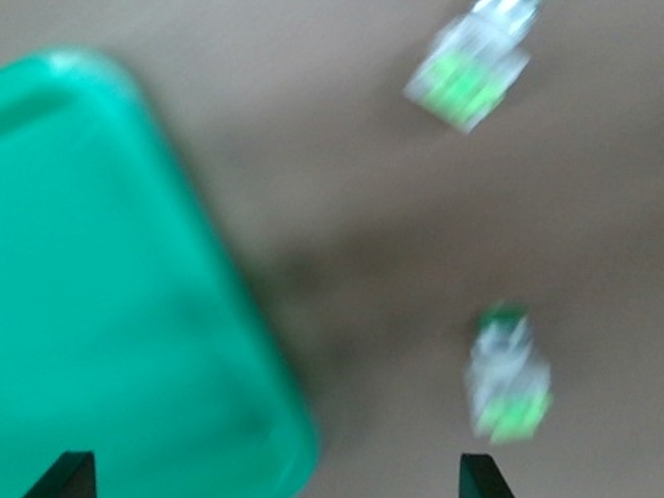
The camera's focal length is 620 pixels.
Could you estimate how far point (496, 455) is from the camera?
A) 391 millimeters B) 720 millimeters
A)
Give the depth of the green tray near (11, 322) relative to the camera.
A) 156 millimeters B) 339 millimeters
B)
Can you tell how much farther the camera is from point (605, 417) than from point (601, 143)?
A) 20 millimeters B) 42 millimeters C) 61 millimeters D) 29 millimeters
C)
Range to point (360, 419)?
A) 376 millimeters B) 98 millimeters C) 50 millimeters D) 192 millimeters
A)
